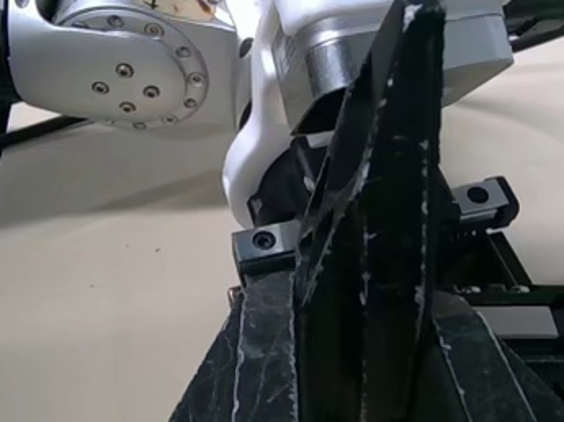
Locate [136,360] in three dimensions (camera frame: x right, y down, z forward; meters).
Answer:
(-0.042, 0.044, 0.190)

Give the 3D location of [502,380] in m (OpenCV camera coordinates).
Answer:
(0.024, 0.018, 0.067)

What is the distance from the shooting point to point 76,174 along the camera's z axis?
258 mm

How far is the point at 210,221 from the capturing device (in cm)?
23.5

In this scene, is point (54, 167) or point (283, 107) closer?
point (283, 107)

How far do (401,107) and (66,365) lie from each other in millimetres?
154

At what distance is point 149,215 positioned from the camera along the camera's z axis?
0.783 ft

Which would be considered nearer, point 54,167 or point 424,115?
point 424,115

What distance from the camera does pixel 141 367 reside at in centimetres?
18.8

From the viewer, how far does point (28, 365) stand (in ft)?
0.626

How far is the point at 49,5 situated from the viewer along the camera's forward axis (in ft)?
0.673

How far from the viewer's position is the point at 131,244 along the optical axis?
22.8cm

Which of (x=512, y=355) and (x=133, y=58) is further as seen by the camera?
(x=133, y=58)

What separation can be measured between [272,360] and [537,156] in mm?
206

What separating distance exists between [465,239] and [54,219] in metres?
0.155

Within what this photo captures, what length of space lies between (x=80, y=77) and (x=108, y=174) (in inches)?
2.17

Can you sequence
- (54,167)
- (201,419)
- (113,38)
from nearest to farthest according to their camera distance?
(201,419) < (113,38) < (54,167)

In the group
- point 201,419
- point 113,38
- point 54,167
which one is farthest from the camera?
point 54,167

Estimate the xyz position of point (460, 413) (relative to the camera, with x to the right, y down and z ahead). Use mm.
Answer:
(18, 20, 63)

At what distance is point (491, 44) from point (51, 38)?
138mm

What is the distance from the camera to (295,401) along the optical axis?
63 mm

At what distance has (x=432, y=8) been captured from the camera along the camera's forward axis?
6.9cm
